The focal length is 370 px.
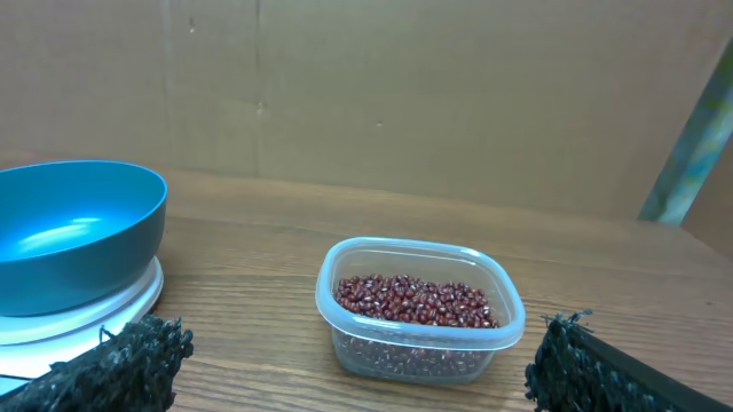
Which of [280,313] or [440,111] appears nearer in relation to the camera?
[280,313]

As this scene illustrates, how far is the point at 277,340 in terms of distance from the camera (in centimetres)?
31.7

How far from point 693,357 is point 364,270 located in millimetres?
318

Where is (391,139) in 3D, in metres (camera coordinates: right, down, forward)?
(0.045, -0.104, 0.599)

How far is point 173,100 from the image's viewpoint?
587 mm

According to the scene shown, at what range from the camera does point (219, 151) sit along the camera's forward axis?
619mm

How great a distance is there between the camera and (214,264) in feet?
1.32

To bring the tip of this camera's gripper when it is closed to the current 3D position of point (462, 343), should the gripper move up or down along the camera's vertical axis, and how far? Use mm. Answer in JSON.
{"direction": "down", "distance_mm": 59}

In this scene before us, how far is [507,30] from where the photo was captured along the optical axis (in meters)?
0.53

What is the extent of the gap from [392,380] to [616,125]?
53.5 centimetres

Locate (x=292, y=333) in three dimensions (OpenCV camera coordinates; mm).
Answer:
(-62, 115, 327)

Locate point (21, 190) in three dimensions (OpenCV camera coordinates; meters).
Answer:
(-0.310, -0.012, 0.334)

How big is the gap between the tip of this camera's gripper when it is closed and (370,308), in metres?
0.21

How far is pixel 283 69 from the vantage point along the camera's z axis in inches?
22.16

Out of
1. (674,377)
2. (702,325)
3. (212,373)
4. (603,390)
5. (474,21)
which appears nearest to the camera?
(603,390)

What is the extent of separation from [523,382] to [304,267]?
9.45 inches

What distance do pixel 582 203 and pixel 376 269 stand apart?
0.46m

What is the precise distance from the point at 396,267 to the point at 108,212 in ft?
0.96

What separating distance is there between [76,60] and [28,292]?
481 millimetres

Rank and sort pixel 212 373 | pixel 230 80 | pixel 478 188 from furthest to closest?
pixel 478 188, pixel 230 80, pixel 212 373

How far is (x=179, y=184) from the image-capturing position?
1.893 ft

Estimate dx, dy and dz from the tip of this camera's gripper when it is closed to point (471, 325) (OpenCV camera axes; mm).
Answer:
(85, 61, 196)

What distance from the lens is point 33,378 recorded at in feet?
0.80

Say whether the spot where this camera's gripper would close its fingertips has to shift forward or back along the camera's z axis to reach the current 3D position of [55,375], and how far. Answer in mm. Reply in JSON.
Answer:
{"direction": "back", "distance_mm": 31}

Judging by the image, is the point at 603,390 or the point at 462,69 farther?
the point at 462,69

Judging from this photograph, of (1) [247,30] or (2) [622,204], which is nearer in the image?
(1) [247,30]

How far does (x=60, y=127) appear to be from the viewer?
0.61 m
